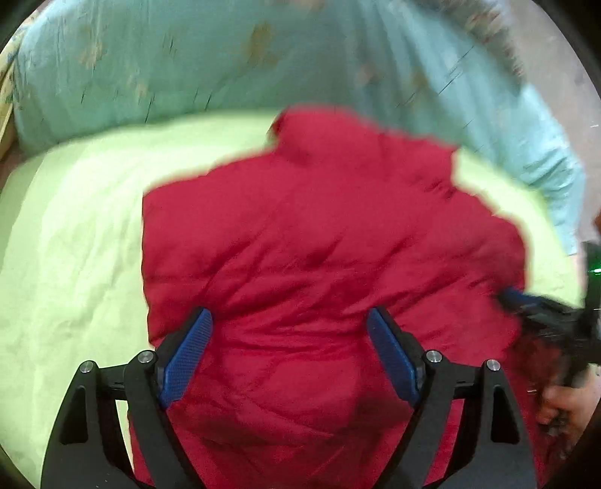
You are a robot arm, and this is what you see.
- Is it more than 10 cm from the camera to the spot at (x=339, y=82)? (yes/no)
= Yes.
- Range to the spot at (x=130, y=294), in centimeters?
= 16.8
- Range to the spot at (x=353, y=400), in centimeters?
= 10.0
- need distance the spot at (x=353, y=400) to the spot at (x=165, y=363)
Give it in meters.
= 0.094
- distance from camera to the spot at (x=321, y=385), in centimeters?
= 10.5
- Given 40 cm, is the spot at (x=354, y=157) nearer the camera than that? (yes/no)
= Yes.
